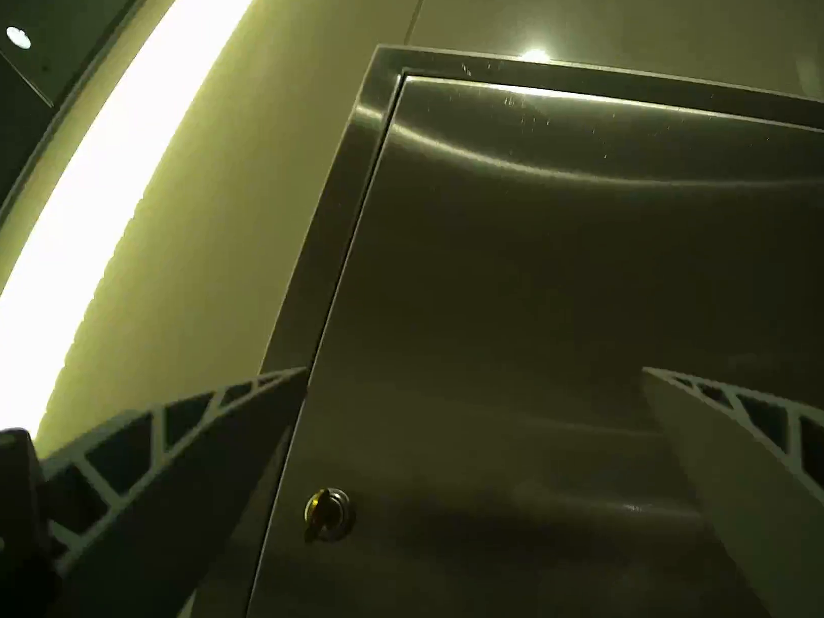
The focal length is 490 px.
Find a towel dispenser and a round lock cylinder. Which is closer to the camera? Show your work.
Towel dispenser: at (606, 305), depth ≈ 24.2 cm
Round lock cylinder: at (334, 515), depth ≈ 20.3 cm
Compare the depths: 20.3 < 24.2
Closer: round lock cylinder
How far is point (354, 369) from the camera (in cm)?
23.2
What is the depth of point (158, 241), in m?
0.27
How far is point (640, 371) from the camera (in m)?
0.23
